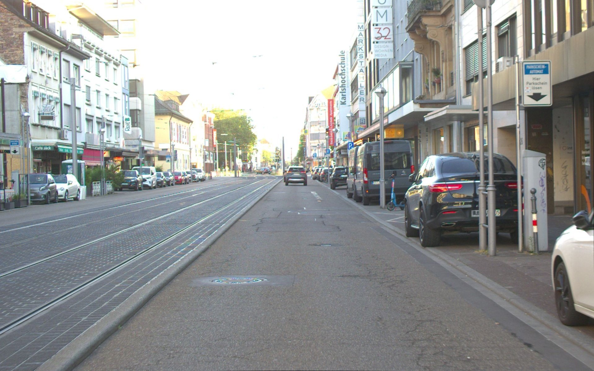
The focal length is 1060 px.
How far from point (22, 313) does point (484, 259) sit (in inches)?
330

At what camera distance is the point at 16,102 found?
65.9 m

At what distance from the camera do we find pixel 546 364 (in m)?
8.28

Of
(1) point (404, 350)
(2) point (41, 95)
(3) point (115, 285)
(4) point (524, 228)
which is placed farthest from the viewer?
(2) point (41, 95)

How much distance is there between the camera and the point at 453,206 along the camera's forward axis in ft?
61.4

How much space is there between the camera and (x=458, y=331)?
10.0 metres

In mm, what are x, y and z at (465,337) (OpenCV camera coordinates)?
(1551, 1403, 9640)

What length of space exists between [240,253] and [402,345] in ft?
33.5

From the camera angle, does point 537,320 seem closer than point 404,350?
No

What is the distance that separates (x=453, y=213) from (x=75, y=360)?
11.6 metres

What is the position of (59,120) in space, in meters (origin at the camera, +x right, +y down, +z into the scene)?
(-16.02, -4.12, 72.05)

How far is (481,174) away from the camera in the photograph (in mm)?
18740

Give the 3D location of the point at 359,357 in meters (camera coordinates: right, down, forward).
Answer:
(0.53, 1.43, 8.65)

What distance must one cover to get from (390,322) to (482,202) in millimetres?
8405

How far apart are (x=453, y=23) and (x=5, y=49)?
32655mm

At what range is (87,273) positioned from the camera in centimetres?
1472

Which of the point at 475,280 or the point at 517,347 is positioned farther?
the point at 475,280

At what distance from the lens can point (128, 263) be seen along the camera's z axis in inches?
656

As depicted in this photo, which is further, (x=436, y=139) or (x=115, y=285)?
(x=436, y=139)

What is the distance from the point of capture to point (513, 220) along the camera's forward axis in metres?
17.0

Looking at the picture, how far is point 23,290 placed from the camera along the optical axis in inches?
504

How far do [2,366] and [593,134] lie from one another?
63.7 ft

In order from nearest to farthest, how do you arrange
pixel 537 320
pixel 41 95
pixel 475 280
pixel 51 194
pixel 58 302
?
1. pixel 537 320
2. pixel 58 302
3. pixel 475 280
4. pixel 51 194
5. pixel 41 95
